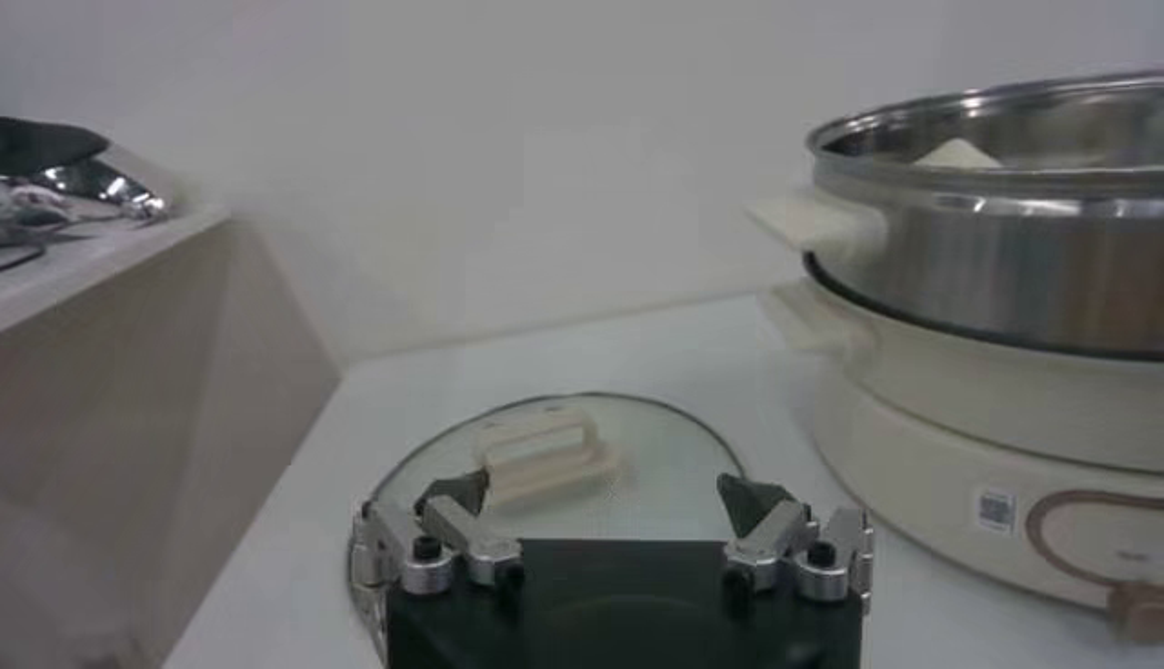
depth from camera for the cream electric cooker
approx. 25.2 cm
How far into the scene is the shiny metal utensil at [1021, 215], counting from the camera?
approx. 23.3 cm
